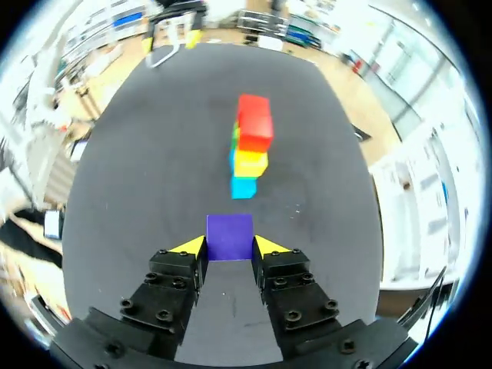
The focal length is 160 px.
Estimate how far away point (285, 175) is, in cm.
26.5
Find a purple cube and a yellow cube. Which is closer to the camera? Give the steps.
Purple cube: at (229, 234), depth ≈ 10.5 cm
Yellow cube: at (250, 164), depth ≈ 16.8 cm
Compare the depths: 10.5 < 16.8
Answer: purple cube
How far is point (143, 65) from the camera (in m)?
0.367
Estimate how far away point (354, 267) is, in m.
0.209
